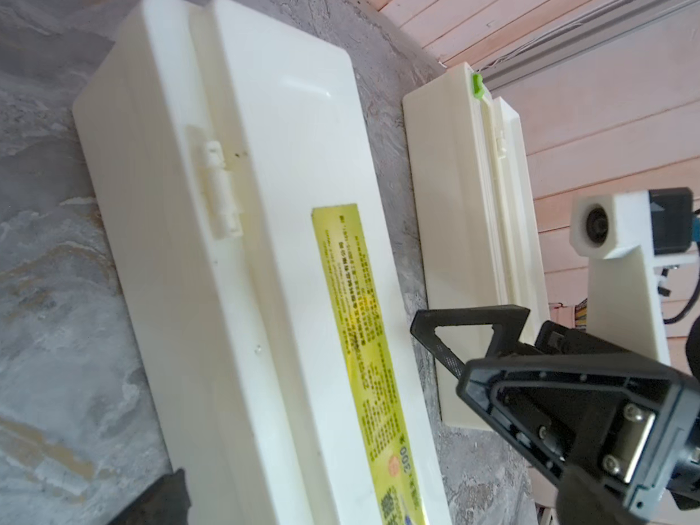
[request] to get to the yellow-green label at (336,222), which way does the gripper go and how far on each axis
(in centimetres) Roughly is fine.
[reply] Left by 1 cm, up by 4 cm, forward by 8 cm
